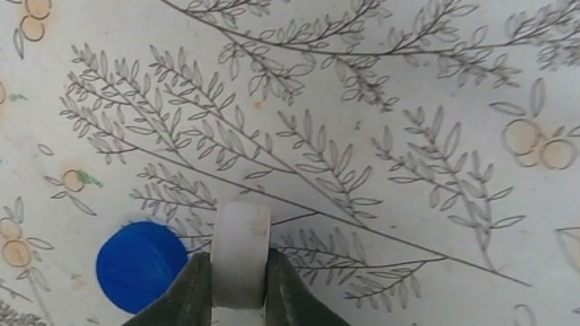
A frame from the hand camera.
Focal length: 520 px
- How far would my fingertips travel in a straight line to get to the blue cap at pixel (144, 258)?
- Something like 1.4 inches.
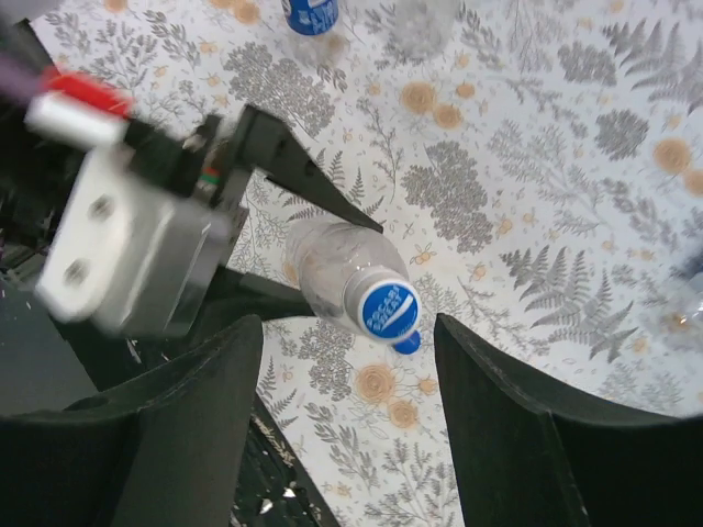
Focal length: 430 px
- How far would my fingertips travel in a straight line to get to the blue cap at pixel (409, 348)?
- Something like 12.1 inches.
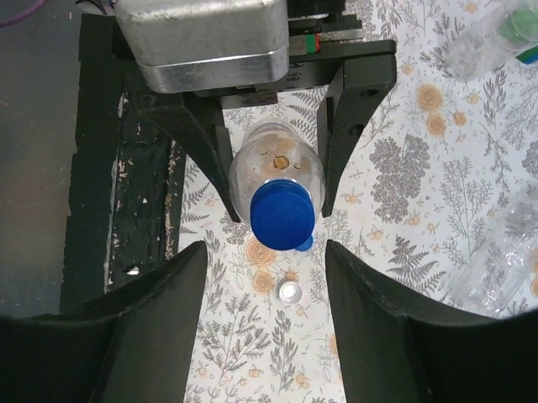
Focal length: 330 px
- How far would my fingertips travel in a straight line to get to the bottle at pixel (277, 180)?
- Something like 1.3 inches.
